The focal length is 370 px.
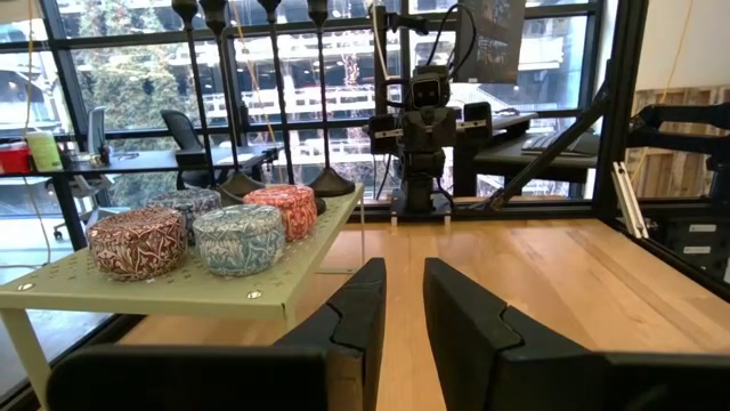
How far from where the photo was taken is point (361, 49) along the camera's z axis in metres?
3.300

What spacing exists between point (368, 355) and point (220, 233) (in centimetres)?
20.3

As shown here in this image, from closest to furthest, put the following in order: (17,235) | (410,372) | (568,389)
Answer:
(568,389)
(410,372)
(17,235)

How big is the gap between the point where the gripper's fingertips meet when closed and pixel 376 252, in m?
0.520

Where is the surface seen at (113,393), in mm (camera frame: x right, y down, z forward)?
(-25, 18, 36)

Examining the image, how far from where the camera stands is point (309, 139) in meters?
3.588

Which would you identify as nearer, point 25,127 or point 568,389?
point 568,389

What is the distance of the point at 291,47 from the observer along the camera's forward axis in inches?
132.03

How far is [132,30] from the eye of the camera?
10.540ft

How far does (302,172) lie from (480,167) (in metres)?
2.776

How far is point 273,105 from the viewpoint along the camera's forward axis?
3445 mm

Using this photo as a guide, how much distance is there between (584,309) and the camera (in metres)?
0.437

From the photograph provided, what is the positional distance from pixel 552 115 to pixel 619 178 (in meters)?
2.919

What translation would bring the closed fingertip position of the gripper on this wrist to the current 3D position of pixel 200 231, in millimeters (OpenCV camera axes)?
(-122, -4, 136)

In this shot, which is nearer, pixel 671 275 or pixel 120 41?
pixel 671 275

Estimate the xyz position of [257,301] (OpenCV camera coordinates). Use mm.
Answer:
(-69, 57, 227)

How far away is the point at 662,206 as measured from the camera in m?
0.724

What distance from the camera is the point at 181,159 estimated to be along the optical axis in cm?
200.2

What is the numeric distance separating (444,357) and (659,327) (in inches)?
17.64

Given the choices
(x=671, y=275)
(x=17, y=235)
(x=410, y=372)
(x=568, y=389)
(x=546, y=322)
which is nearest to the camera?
(x=568, y=389)

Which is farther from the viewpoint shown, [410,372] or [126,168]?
[126,168]

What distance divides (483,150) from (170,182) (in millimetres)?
3057

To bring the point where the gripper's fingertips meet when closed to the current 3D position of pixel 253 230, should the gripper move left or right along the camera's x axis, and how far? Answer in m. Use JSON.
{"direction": "left", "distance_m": 0.087}

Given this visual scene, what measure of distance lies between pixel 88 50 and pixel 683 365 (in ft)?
14.308

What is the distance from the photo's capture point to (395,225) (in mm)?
748

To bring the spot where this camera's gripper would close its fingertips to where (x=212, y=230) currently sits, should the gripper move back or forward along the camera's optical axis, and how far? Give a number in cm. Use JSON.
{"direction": "forward", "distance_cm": 13.3}

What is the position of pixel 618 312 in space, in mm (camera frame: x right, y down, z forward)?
(294, 121, 429)
